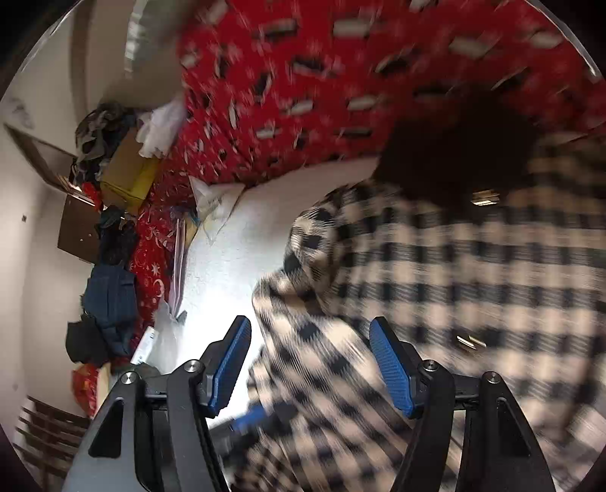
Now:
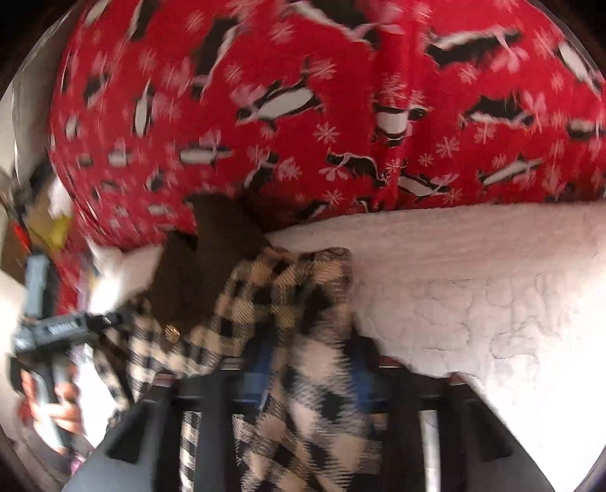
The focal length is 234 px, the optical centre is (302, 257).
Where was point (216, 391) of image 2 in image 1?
on the gripper
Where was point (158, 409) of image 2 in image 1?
on the gripper
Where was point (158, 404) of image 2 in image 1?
on the gripper
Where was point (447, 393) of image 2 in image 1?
on the gripper
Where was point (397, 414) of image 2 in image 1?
on the gripper
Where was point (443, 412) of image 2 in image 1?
on the gripper
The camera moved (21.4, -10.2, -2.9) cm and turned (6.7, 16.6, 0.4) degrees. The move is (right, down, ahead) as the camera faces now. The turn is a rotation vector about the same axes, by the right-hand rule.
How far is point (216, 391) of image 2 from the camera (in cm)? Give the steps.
Same point in image 1: it moves with the camera, so can't triangulate
Depth by eye ≈ 6.8 cm
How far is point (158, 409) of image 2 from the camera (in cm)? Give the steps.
Same point in image 1: it moves with the camera, so can't triangulate
Depth by eye ≈ 5.5 cm
